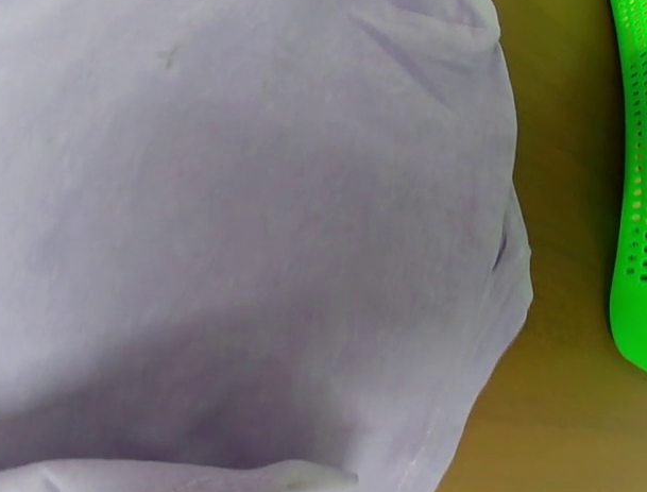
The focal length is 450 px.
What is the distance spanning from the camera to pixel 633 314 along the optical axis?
17.9 centimetres

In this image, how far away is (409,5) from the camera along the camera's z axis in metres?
0.166

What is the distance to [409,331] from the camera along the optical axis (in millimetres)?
163

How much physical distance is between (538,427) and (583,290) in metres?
0.073

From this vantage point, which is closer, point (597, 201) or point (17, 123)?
point (17, 123)

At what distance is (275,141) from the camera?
0.479ft

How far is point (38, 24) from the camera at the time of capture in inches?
4.61

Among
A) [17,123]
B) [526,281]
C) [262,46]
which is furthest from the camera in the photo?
[526,281]

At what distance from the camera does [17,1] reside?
113 mm

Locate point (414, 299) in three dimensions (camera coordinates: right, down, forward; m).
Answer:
(0.034, 0.019, 0.163)

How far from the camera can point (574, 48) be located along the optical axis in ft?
0.679

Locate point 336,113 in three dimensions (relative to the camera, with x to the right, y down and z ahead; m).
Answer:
(0.005, -0.047, 0.154)

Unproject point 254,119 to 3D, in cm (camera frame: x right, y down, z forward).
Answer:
(-2.2, -4.2, 14.4)

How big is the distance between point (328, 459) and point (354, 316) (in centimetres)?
5.4

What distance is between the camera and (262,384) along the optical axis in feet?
0.469

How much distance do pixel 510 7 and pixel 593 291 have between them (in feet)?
0.502

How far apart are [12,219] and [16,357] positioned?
0.044m

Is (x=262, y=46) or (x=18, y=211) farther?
(x=262, y=46)

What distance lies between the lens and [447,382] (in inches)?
6.65

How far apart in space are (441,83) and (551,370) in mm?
142

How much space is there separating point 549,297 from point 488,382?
0.052 meters

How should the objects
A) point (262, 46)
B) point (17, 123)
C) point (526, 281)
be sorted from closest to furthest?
1. point (17, 123)
2. point (262, 46)
3. point (526, 281)

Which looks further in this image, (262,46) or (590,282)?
(590,282)
